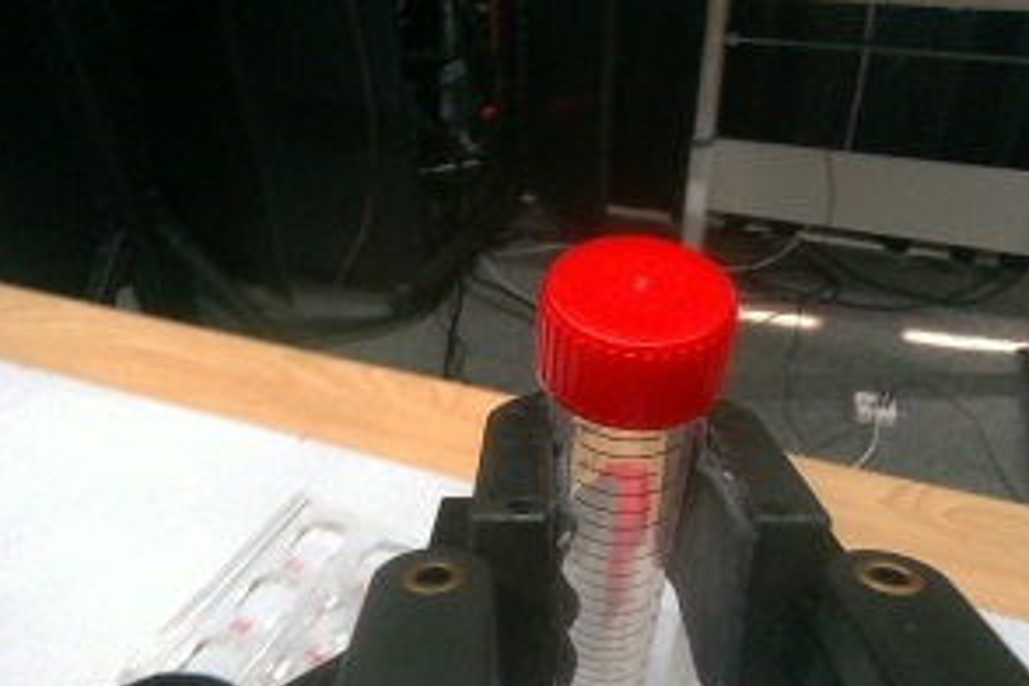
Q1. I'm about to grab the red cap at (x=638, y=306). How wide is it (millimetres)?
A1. 17

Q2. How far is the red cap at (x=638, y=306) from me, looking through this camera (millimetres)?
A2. 66

